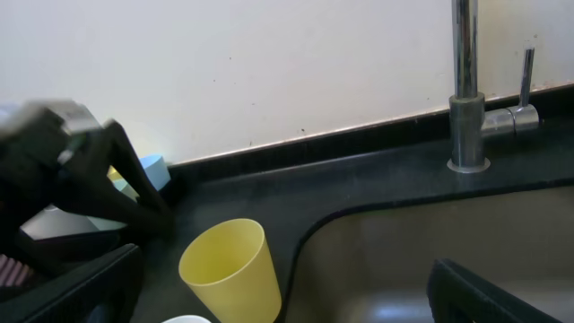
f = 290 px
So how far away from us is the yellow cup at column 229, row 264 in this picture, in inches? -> I'd estimate 11.3 in.
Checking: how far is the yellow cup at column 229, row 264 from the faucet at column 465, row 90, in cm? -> approx 33.2 cm
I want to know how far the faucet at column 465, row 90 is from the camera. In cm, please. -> About 34.6 cm.
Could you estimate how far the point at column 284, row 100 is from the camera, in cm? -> 48.8 cm from the camera.
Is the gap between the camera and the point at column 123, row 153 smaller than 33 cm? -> yes
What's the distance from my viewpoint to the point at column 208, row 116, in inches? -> Around 20.6 in.
